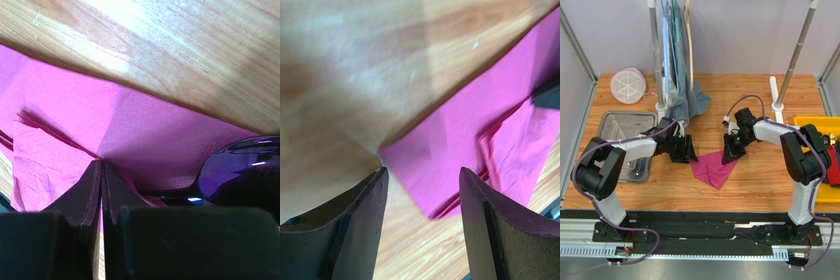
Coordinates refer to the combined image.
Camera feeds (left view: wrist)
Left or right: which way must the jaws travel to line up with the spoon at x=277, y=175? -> right
